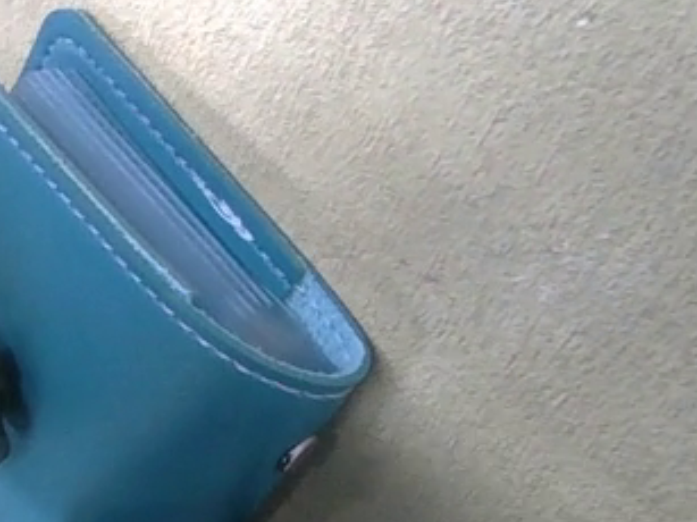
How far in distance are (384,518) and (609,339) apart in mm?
42

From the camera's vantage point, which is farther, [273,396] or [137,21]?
[137,21]

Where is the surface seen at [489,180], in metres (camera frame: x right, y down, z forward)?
(0.015, -0.009, 0.117)

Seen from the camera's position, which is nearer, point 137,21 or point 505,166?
point 505,166

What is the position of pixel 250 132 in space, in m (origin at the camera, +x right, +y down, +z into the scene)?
(-0.014, -0.017, 0.136)

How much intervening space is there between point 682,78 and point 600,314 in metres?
0.026

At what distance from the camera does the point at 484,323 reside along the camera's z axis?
0.122m

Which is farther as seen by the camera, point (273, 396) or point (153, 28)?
point (153, 28)

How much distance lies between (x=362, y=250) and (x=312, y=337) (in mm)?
13

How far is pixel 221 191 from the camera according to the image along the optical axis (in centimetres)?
13.6

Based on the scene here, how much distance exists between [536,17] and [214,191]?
4.8cm

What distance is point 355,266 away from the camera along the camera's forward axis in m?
0.130

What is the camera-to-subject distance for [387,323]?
0.424ft

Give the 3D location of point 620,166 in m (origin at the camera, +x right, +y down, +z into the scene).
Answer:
(0.027, -0.009, 0.109)

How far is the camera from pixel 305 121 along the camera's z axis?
130mm

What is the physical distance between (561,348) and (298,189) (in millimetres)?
40

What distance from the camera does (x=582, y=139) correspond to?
0.363 ft

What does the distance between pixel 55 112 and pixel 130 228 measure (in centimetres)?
2.6

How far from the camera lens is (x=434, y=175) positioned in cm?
12.1

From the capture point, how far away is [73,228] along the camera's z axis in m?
0.129

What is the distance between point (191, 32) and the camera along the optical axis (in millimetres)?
138
